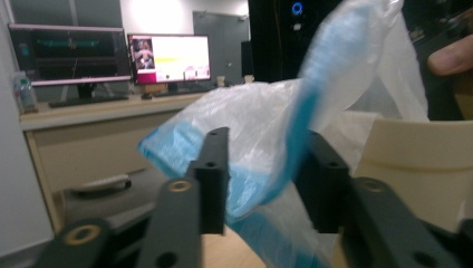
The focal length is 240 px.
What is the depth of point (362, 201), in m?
0.067
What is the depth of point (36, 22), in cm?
158.4
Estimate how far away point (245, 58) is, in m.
2.298
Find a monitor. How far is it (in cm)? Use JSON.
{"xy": [170, 57], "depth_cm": 177.5}
